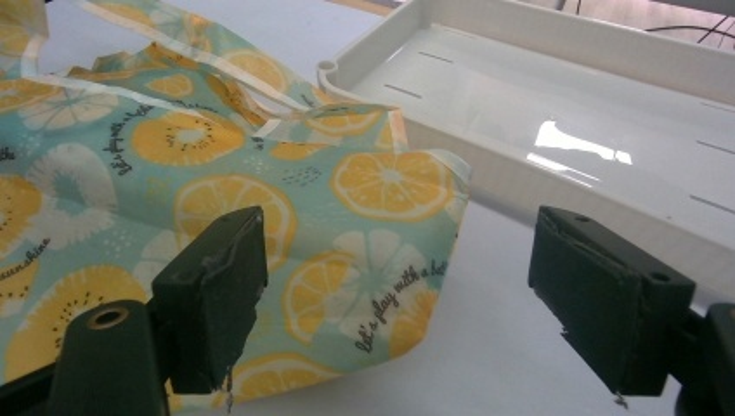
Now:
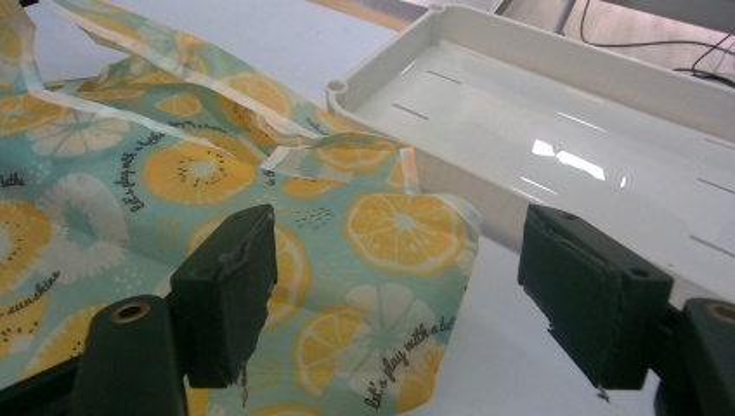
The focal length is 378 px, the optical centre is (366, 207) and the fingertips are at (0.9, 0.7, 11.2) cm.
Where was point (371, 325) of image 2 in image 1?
[360, 269]
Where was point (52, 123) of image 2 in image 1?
[44, 102]
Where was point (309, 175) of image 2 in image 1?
[297, 140]
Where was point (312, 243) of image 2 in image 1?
[299, 197]
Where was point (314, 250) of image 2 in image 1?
[301, 203]
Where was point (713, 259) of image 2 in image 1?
[713, 215]
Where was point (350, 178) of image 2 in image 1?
[340, 142]
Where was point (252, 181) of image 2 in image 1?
[240, 145]
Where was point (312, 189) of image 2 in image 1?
[300, 152]
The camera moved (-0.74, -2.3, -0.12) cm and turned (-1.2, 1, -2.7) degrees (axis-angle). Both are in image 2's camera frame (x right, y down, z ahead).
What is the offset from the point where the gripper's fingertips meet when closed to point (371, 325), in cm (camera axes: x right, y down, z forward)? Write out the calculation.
Match in image 1: (360, 269)
Lens distortion: small
Corrected for the turn = (360, 269) rotated by (1.2, -1, 2.7) degrees = (351, 260)
Shift in y = 260 − 325 = -65 px
Pixels from centre = 260 − 207 = 53 px
Depth = (focal length × move down − pixels from centre × move ahead) / shift = (378 × (-2.3) − 53 × (-0.12)) / (-65) = (-869.4 − (-6.36)) / (-65) = -863.04 / (-65) = 13.3 cm
Right of the camera = (x − centre x) × depth / focal length = (371 − 366) × 13.3 / 378 = 0.2 cm
Down from the camera = (y − centre y) × depth / focal length = (325 − 207) × 13.3 / 378 = 4.2 cm
From the fingertips = (right, down, depth) − fingertips = (0.2, 4.2, 13.3) − (0.9, 0.7, 11.2) = (-0.7, 3.5, 2.1) cm
Would closing now pinch that exact spot? no
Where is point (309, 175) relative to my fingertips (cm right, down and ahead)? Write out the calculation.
Match in image 1: (297, 140)
Lens distortion: small
Corrected for the turn = (297, 140) rotated by (1.2, -1, 2.7) degrees = (293, 128)
Shift in y = 128 − 175 = -47 px
Pixels from centre = 128 − 207 = -79 px
Depth = (focal length × move down − pixels from centre × move ahead) / shift = (378 × (-2.3) − (-79) × (-0.12)) / (-47) = (-869.4 − 9.48) / (-47) = -878.88 / (-47) = 18.7 cm
Right of the camera = (x − centre x) × depth / focal length = (309 − 366) × 18.7 / 378 = -2.8 cm
Down from the camera = (y − centre y) × depth / focal length = (175 − 207) × 18.7 / 378 = -1.6 cm
From the fingertips = (right, down, depth) − fingertips = (-2.8, -1.6, 18.7) − (0.9, 0.7, 11.2) = (-3.7, -2.3, 7.5) cm
Would closing now pinch that exact spot? no
